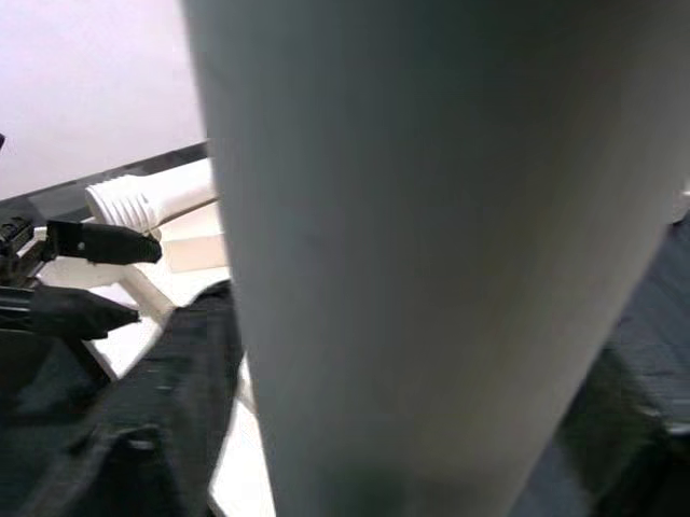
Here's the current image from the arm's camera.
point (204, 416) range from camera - 0.067 m
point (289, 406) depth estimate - 0.061 m
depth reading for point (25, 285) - 0.263 m
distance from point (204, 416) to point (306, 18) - 0.057 m
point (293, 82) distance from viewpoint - 0.041 m
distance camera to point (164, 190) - 0.360 m
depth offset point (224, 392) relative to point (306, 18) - 0.035 m
